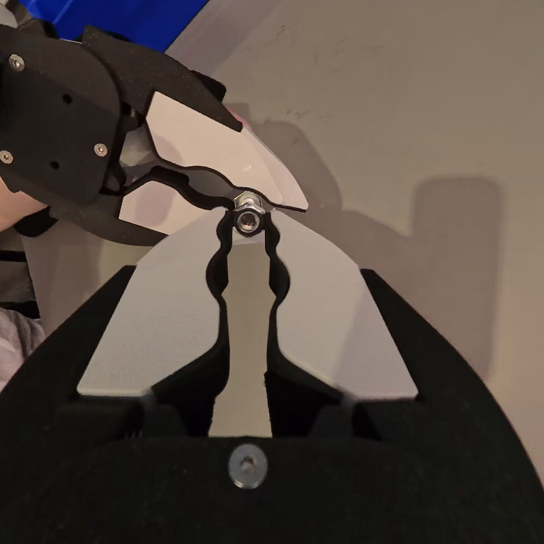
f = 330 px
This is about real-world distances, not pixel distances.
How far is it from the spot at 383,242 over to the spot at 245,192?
About 5 inches.
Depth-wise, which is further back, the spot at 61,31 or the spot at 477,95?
I'd go with the spot at 61,31.
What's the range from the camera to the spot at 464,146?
Looks like 9 inches.
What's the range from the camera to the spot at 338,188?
I'd say 10 inches.
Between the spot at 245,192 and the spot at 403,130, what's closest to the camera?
The spot at 245,192 sits closer.
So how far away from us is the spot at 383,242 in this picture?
Roughly 9 inches.
